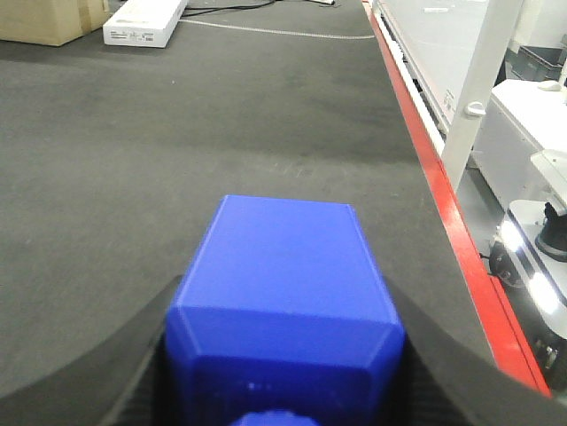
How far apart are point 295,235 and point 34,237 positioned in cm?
44.4

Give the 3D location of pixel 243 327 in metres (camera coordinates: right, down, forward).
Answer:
(-0.008, 0.025, 0.086)

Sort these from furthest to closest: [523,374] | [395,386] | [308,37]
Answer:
[308,37]
[523,374]
[395,386]

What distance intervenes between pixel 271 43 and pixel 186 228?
0.801 meters

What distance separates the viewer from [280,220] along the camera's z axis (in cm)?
12.9

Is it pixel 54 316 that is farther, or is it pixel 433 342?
pixel 54 316

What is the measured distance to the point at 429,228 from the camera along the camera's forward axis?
535 mm

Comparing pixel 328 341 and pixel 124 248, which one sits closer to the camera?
pixel 328 341

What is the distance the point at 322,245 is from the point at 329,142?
611mm

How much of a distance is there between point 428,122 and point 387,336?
796mm

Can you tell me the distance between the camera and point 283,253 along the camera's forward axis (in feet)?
0.357

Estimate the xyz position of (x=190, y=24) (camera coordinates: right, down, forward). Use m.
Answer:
(-0.264, -0.496, 1.264)

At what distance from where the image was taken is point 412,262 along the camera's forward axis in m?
0.483

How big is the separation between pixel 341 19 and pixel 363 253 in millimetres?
1460

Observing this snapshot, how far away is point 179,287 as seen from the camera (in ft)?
0.312

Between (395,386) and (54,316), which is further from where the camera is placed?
(54,316)

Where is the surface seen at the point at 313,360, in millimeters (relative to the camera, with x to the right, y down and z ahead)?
(6, 31, 84)

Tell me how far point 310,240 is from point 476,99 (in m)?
0.589

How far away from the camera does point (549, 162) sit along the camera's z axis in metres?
1.279

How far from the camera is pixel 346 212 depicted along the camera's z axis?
0.139 metres

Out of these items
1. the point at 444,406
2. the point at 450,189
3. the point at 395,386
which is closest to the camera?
the point at 444,406

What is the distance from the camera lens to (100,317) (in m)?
0.392

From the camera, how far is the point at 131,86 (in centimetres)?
84.8
